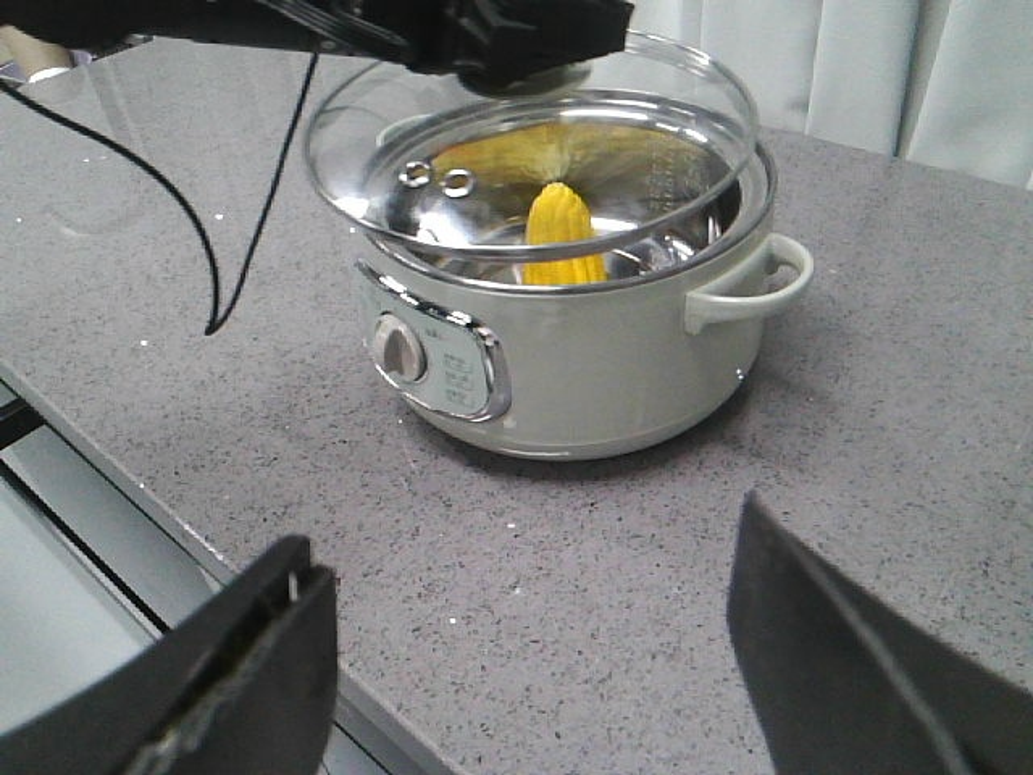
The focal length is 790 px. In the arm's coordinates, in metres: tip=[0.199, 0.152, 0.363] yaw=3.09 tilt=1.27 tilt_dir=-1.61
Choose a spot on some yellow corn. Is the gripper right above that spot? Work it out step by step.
Yellow corn: pixel (560, 218)
Going straight down, the gripper lands: below the image
Error right in the image ≈ 0.017 m
Error up in the image ≈ 0.383 m
Image right, in the arm's axes = (cos(yaw), sin(yaw)) = (cos(3.09), sin(3.09)) = (-0.999, 0.052)
Image up, in the arm's axes = (-sin(yaw), cos(yaw)) = (-0.052, -0.999)
Move = error right * image right + error up * image up = 0.017 * (-0.999, 0.052) + 0.383 * (-0.052, -0.999) = (-0.037, -0.382) m
Target = tip + move = (0.199, 0.152) + (-0.037, -0.382) = (0.162, -0.230) m
Length of the move = sqrt((-0.037)^2 + (-0.382)^2) = 0.384 m
Lined up (within 0.02 m)? 0.384 >= 0.02, so no
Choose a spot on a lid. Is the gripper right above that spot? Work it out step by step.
Lid: pixel (439, 165)
Going straight down, the gripper lands: below the image
Error right in the image ≈ -0.058 m
Error up in the image ≈ 0.418 m
Image right, in the arm's axes = (cos(yaw), sin(yaw)) = (cos(3.09), sin(3.09)) = (-0.999, 0.052)
Image up, in the arm's axes = (-sin(yaw), cos(yaw)) = (-0.052, -0.999)
Move = error right * image right + error up * image up = -0.058 * (-0.999, 0.052) + 0.418 * (-0.052, -0.999) = (0.036, -0.421) m
Target = tip + move = (0.199, 0.152) + (0.036, -0.421) = (0.235, -0.269) m
Length of the move = sqrt(0.036^2 + (-0.421)^2) = 0.423 m
Lined up (within 0.02 m)? 0.423 >= 0.02, so no
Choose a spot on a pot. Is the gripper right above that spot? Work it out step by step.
Pot: pixel (586, 370)
Going straight down, the gripper lands: below the image
Error right in the image ≈ 0.022 m
Error up in the image ≈ 0.238 m
Image right, in the arm's axes = (cos(yaw), sin(yaw)) = (cos(3.09), sin(3.09)) = (-0.999, 0.052)
Image up, in the arm's axes = (-sin(yaw), cos(yaw)) = (-0.052, -0.999)
Move = error right * image right + error up * image up = 0.022 * (-0.999, 0.052) + 0.238 * (-0.052, -0.999) = (-0.034, -0.237) m
Target = tip + move = (0.199, 0.152) + (-0.034, -0.237) = (0.165, -0.085) m
Length of the move = sqrt((-0.034)^2 + (-0.237)^2) = 0.239 m
Lined up (within 0.02 m)? 0.239 >= 0.02, so no
